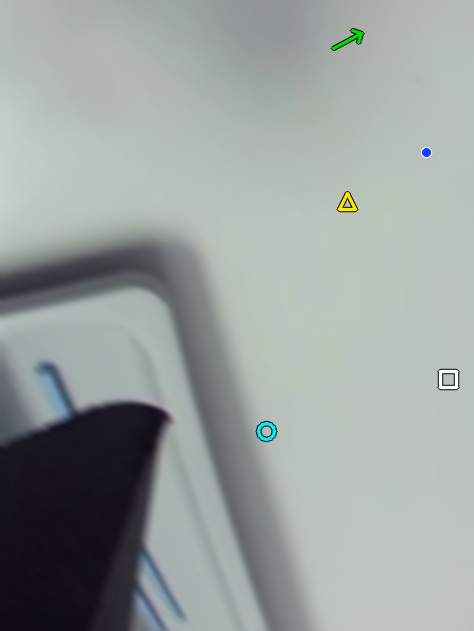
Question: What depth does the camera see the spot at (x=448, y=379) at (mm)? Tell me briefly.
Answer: The spot at (x=448, y=379) sits about 297 mm away.

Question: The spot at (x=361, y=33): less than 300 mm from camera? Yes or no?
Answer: Yes

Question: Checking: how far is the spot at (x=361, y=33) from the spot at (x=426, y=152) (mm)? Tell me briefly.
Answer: approx 54 mm

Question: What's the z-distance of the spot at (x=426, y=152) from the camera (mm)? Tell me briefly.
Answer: The depth is 241 mm.

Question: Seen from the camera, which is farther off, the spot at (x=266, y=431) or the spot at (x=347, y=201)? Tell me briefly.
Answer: It would be the spot at (x=266, y=431).

